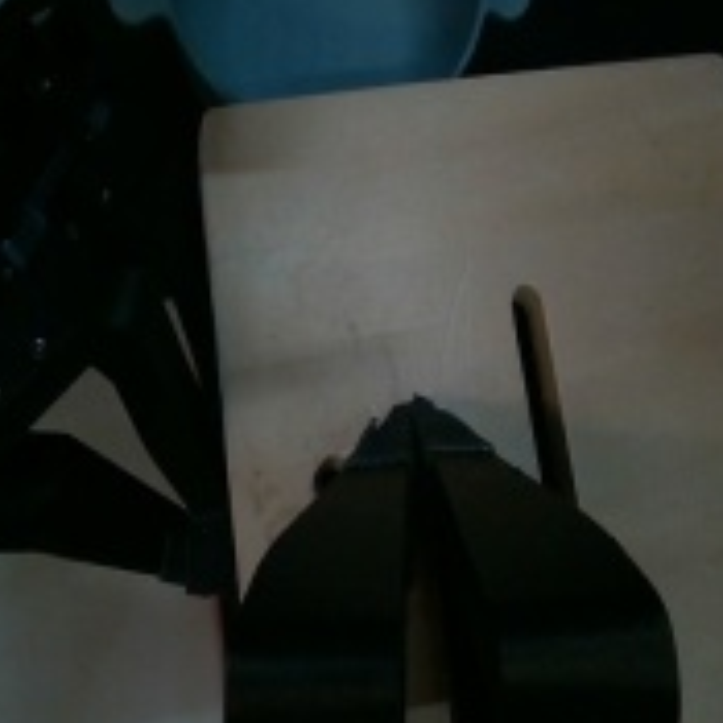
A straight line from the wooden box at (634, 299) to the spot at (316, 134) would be 0.083 metres long.
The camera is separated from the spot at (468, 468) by 0.106 metres.
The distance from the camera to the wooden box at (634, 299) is 0.157 metres.
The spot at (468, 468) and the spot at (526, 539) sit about 0.021 metres from each other.
